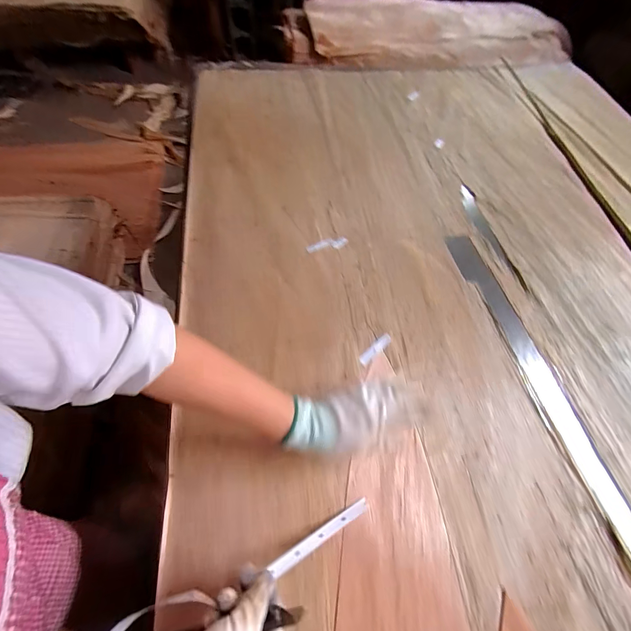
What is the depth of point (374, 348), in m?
0.504
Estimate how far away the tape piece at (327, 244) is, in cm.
62.0
